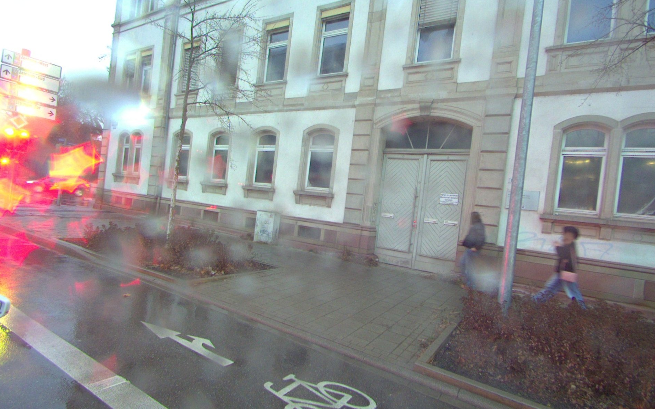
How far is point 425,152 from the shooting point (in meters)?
9.56

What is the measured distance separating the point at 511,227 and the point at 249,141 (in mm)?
9056

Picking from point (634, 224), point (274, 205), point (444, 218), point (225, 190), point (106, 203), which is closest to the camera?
point (634, 224)

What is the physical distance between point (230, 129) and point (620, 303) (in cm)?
1250

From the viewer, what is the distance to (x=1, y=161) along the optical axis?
62197mm

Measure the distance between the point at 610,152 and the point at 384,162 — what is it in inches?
206

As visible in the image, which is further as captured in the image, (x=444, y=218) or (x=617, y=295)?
(x=444, y=218)

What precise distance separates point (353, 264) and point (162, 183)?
10395mm

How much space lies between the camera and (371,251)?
9.90m

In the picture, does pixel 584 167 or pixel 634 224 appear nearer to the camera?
pixel 634 224

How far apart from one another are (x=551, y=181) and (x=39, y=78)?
714 inches

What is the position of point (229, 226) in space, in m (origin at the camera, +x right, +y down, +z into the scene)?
(-3.69, 0.80, 12.85)

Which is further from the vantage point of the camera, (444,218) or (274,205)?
(274,205)

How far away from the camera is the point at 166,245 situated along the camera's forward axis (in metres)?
7.41

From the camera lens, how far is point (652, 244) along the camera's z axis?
6609 millimetres

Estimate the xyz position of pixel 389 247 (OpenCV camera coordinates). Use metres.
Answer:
(1.81, 1.22, 9.92)

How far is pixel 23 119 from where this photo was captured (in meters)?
13.7

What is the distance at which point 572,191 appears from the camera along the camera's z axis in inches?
296

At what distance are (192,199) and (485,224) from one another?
11384 mm

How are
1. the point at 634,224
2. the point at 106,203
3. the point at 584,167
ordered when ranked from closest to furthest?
1. the point at 634,224
2. the point at 584,167
3. the point at 106,203

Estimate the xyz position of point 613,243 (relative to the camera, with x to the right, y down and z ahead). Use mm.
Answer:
(5880, 768, 6943)

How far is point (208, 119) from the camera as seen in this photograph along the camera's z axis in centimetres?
1396

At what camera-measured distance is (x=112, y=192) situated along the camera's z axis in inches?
677
